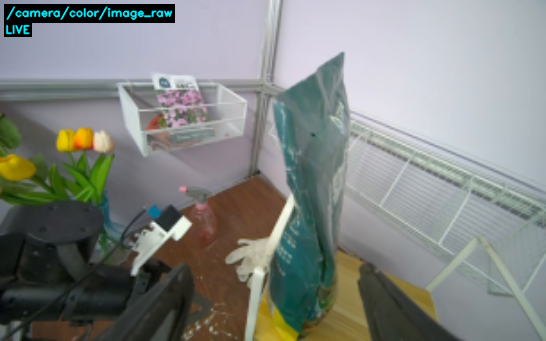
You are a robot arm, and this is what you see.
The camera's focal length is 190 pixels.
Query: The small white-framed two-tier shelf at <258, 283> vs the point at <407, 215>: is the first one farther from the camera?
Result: No.
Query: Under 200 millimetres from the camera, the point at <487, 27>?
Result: No.
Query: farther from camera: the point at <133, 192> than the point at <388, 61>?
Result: Yes.
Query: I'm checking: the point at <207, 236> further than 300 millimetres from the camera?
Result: Yes.
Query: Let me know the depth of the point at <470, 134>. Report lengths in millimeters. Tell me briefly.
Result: Looks like 384 millimetres.
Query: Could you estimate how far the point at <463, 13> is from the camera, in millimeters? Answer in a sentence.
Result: I'd say 350 millimetres.
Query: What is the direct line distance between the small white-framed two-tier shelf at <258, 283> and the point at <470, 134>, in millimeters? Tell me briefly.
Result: Just about 483 millimetres.
